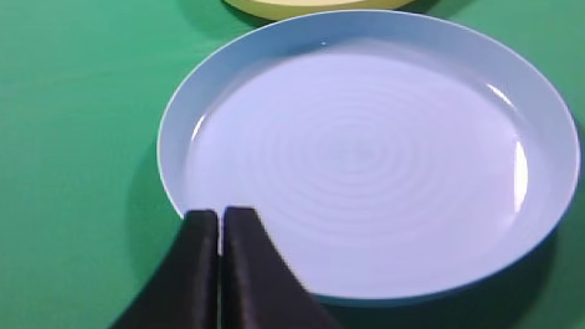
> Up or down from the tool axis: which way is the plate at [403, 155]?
Down
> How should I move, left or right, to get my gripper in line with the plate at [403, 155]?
Right
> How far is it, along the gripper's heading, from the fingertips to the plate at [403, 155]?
177 mm
